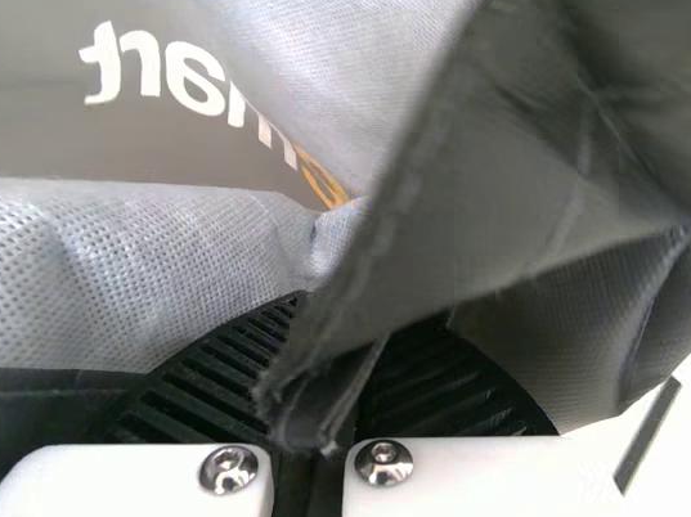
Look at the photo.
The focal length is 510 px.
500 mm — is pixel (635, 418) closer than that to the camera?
yes
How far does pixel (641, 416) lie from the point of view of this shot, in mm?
366 mm
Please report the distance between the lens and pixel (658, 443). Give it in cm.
35.9 cm
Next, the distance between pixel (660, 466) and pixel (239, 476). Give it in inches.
15.6 in
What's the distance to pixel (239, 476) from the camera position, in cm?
6.6 cm
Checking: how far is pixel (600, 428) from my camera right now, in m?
0.358 m
